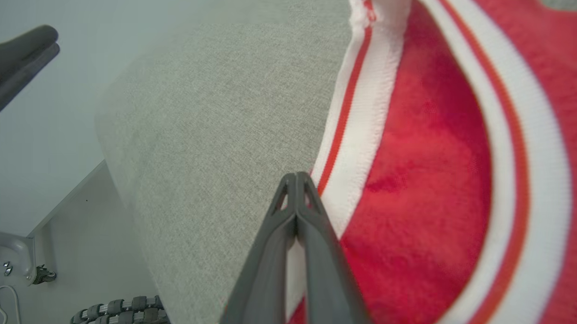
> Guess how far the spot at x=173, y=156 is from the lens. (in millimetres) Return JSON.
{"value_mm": 203}
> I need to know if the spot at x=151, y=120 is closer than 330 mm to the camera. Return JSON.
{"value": true}
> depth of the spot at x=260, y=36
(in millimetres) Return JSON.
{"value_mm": 236}
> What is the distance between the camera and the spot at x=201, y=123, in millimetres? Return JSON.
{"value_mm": 205}
